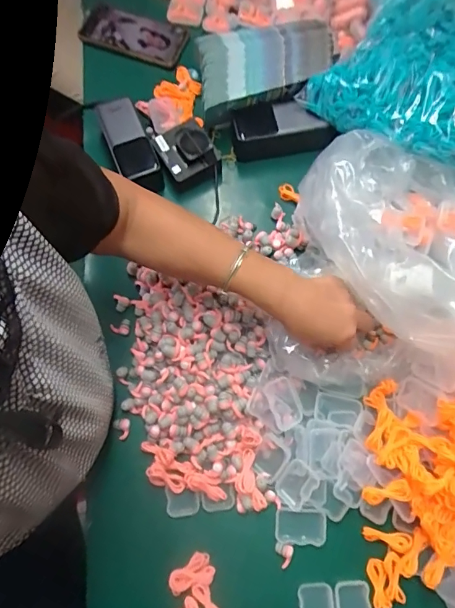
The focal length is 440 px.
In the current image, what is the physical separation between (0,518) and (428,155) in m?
0.59

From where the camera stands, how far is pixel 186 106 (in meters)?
0.67

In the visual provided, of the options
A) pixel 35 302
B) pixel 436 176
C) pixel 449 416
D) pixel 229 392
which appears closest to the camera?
pixel 35 302

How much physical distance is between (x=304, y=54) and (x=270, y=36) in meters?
0.06

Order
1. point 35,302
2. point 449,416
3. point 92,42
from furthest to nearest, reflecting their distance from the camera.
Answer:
point 92,42 > point 449,416 > point 35,302

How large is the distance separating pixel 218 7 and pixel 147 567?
82.2 centimetres

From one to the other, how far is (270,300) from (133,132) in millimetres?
324

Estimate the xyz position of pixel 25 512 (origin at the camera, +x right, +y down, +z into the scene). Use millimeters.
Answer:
(-163, 168, 353)

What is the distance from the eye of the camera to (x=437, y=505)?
1.482 ft

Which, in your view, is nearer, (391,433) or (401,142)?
(391,433)

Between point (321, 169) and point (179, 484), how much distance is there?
39.1 centimetres

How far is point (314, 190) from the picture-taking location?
50.1cm

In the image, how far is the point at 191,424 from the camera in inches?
19.61

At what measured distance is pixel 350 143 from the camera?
50.1 centimetres

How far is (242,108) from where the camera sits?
620 mm

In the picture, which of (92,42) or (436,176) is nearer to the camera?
(436,176)

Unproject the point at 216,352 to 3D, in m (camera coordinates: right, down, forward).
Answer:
(-0.013, 0.058, 0.522)

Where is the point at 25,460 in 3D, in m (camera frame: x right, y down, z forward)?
(-0.155, 0.119, 0.335)

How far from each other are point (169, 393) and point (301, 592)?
0.849 feet

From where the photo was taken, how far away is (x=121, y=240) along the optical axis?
441 millimetres

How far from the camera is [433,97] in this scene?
1.762 ft

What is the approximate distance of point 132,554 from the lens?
0.51 m

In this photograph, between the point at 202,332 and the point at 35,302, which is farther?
the point at 202,332
